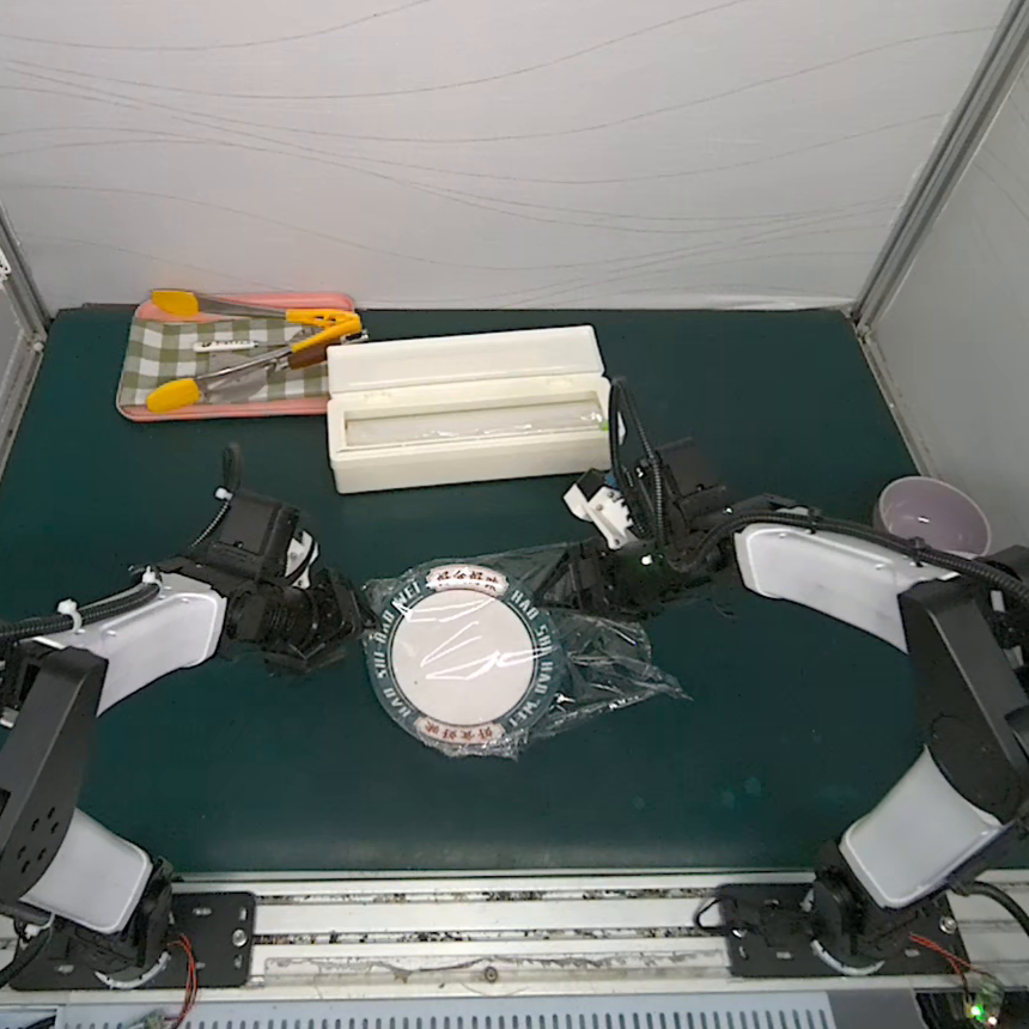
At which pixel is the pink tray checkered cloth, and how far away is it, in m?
(230, 359), 1.163 m
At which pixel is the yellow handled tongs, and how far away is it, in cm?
(309, 335), 116.4 cm
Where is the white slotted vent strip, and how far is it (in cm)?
(566, 1023), 70.6 cm
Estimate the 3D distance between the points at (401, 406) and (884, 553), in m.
0.570
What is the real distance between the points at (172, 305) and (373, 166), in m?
0.352
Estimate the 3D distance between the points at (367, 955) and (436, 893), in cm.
7.6
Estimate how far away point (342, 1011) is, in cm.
71.2
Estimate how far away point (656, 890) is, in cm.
77.9
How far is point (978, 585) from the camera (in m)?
0.525
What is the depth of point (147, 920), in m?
0.645
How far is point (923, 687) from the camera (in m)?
0.503
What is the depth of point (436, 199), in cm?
113.8
